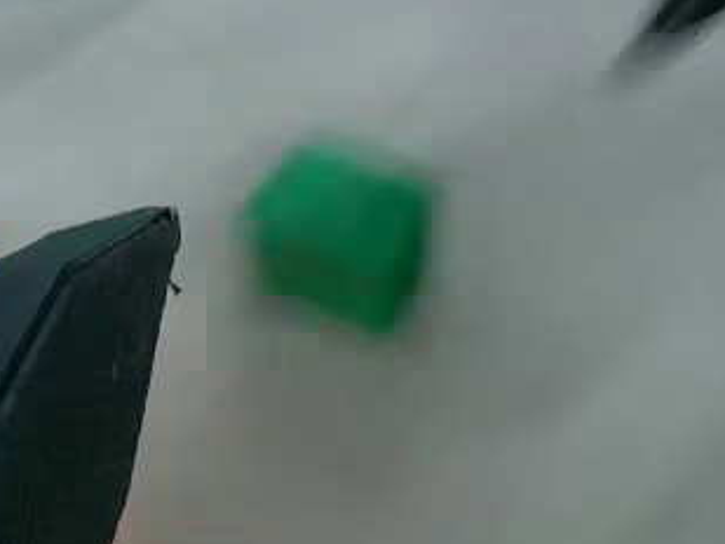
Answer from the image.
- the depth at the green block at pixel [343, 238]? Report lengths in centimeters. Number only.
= 22.5
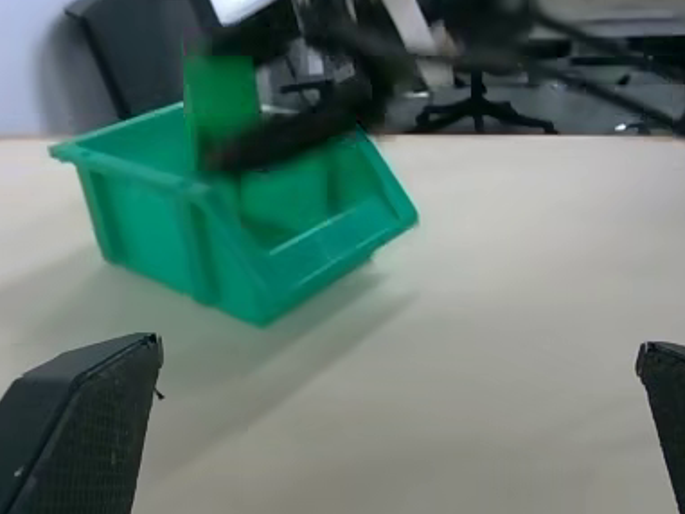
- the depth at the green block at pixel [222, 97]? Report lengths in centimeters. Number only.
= 32.5
